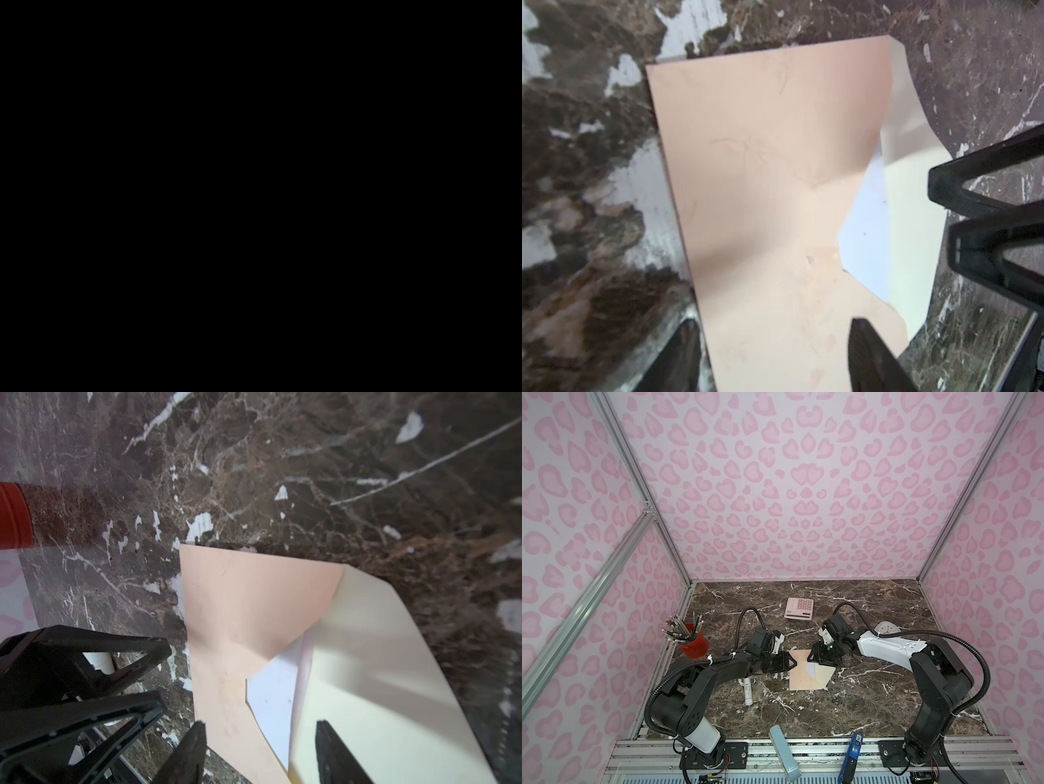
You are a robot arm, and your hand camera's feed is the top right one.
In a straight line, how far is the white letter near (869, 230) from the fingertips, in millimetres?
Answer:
89
